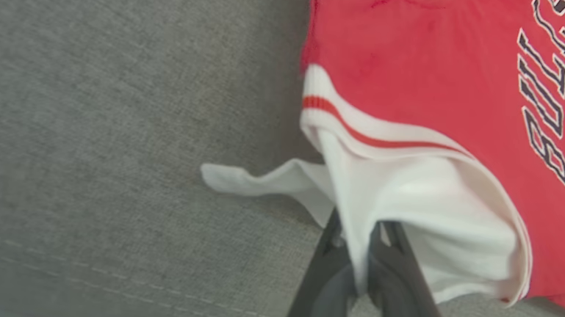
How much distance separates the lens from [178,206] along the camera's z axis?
142mm

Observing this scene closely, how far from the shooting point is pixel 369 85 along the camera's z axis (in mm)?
157

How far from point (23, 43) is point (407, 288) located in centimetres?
13.5

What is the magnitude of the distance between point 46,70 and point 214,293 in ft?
0.32

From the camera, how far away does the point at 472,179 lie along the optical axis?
0.395ft

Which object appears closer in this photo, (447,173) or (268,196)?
(447,173)

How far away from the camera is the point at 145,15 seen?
0.453ft

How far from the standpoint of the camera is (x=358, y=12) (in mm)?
155

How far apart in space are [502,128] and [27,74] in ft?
0.70

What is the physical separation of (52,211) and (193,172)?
4.6 cm

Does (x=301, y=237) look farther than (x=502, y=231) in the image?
Yes

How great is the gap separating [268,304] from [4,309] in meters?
0.09

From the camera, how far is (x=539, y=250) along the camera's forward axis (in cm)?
18.7

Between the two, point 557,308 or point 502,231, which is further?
point 557,308

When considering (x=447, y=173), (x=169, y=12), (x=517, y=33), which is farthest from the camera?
(x=517, y=33)

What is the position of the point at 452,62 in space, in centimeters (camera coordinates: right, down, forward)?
(9.0, -5.2, 18.2)

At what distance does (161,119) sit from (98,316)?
0.08m

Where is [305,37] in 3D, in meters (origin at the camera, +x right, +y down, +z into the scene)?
(0.010, -0.052, 0.158)

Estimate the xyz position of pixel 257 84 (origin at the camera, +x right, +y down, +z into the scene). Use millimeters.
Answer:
(-9, -29, 150)

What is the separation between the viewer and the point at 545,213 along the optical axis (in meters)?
0.19

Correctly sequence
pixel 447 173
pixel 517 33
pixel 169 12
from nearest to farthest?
pixel 447 173 < pixel 169 12 < pixel 517 33

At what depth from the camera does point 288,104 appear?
15.4 cm

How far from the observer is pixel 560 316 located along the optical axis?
21.8 cm
